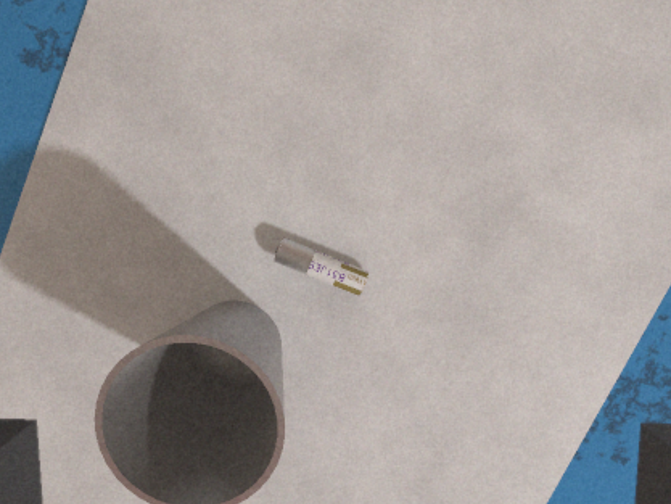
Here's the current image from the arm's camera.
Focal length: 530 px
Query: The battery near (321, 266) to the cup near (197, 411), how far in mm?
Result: 99 mm
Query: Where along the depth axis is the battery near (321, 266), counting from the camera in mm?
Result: 283 mm
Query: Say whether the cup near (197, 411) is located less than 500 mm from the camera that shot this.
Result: Yes
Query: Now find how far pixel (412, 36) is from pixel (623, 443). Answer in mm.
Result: 261 mm
